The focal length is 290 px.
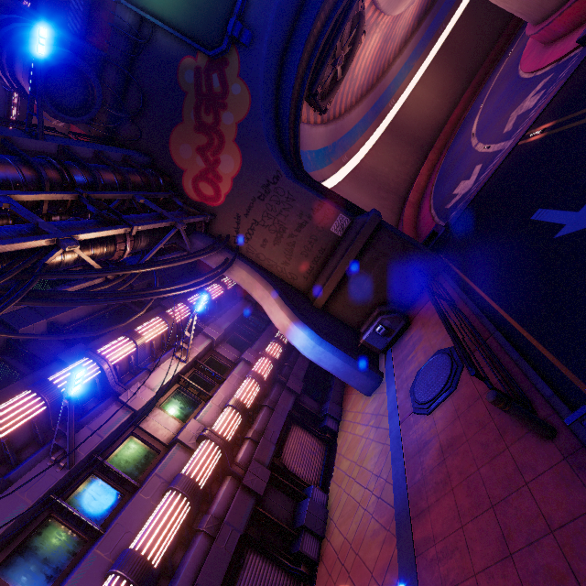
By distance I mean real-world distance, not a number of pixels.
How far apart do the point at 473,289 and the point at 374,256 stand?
4.74m

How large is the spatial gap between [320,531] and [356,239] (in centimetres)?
1092

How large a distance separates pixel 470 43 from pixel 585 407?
5602 cm

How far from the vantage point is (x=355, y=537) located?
7562 mm

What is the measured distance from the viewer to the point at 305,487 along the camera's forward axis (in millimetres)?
10531

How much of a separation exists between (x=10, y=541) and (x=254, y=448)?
6391 millimetres

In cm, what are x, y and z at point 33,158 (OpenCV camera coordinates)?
(-845, -437, 954)

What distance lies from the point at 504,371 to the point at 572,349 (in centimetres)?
120

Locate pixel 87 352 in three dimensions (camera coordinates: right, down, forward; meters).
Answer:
(-6.69, 1.92, 9.54)

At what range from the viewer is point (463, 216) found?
597 inches

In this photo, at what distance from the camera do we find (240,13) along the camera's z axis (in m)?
12.0

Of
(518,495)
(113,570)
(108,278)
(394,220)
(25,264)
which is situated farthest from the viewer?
(394,220)

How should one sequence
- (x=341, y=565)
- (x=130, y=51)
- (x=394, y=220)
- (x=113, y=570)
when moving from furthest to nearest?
(x=394, y=220), (x=130, y=51), (x=341, y=565), (x=113, y=570)

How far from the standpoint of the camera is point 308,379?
15914 mm

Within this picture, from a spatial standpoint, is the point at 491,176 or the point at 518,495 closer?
the point at 518,495

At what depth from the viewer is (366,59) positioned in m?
28.3

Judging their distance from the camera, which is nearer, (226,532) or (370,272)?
(226,532)

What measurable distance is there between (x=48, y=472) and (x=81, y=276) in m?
4.87

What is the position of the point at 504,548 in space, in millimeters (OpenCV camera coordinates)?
(3083, 3709, 4262)

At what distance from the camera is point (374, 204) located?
2589 centimetres

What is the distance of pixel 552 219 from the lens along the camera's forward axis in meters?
8.14

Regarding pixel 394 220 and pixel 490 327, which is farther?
pixel 394 220

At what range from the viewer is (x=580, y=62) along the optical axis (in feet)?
41.8
